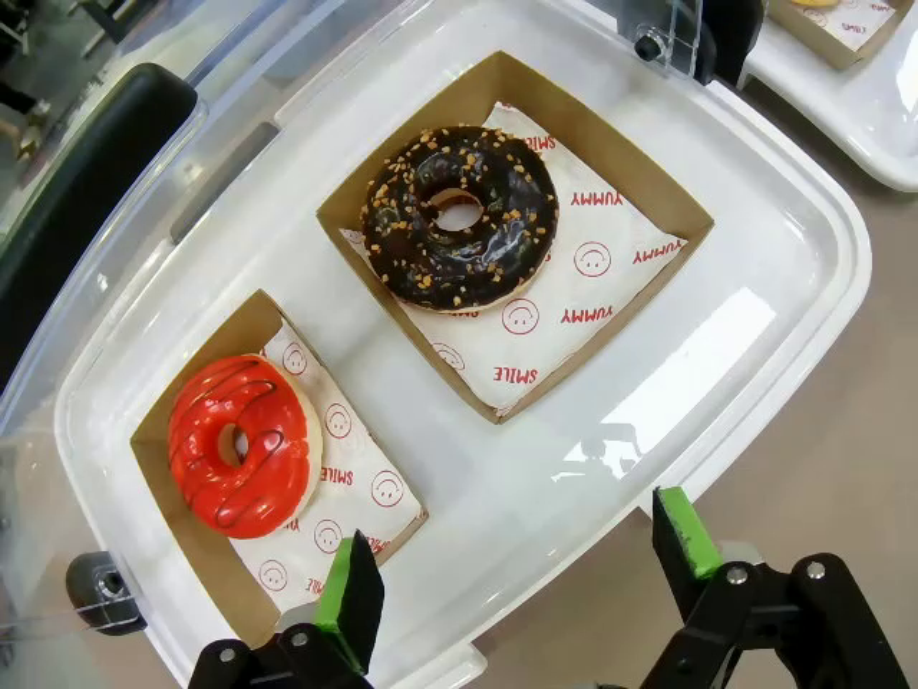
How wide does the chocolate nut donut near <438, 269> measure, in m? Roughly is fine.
~0.09 m
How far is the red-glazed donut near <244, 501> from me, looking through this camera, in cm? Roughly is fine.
~23 cm
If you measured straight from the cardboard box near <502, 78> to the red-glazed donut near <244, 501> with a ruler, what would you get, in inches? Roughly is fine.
~10 in
